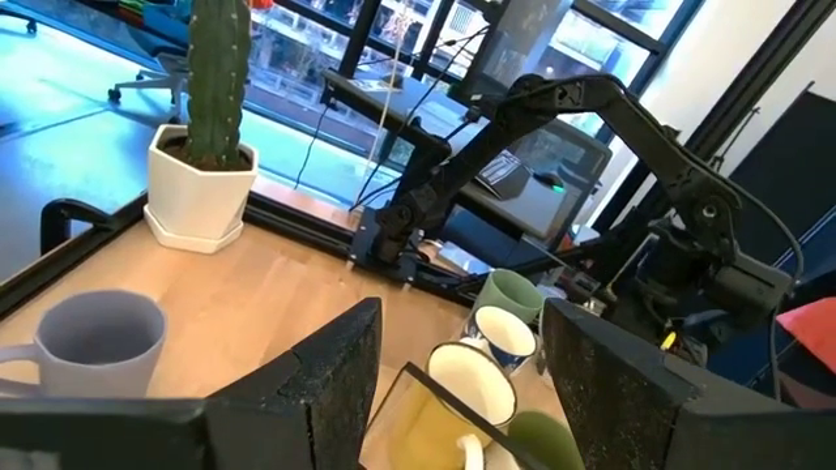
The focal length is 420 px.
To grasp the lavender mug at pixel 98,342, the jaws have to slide left.
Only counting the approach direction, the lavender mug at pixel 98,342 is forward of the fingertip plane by 22.6 centimetres.
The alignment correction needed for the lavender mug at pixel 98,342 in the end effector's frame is 30.4 centimetres left and 16.2 centimetres down.
